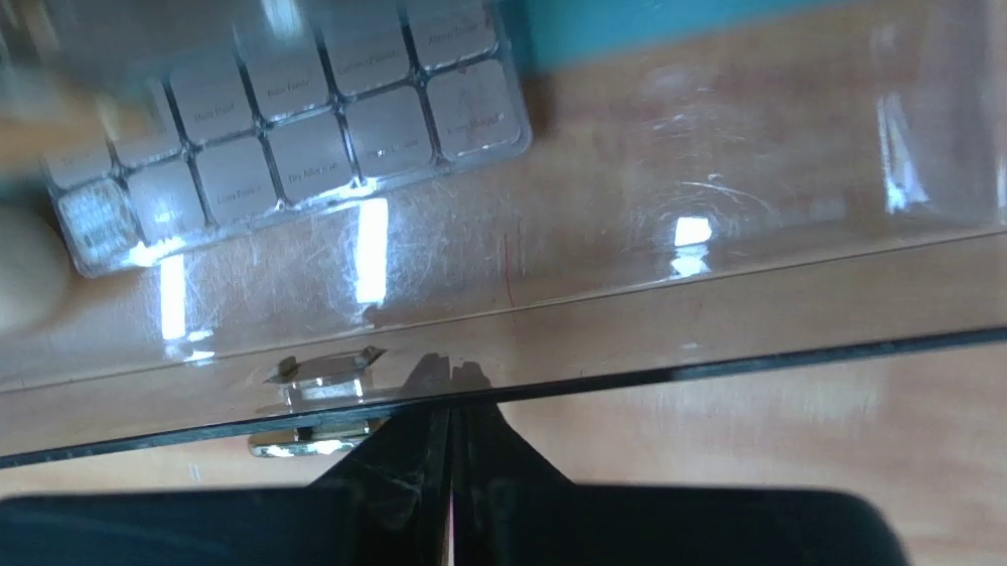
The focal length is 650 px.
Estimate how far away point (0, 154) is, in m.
0.170
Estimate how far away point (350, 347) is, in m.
0.193
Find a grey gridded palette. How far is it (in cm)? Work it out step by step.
Position in the image: (304, 127)
Edges: (53, 198), (510, 61)
Apparent span = sqrt((510 - 53)**2 + (198 - 61)**2) = 477 px
Actual span ~ 14.0 cm
Distance from the camera = focal length * actual span / apparent span = 650 * 14.0 / 477 = 19.1 cm
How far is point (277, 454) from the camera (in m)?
0.204
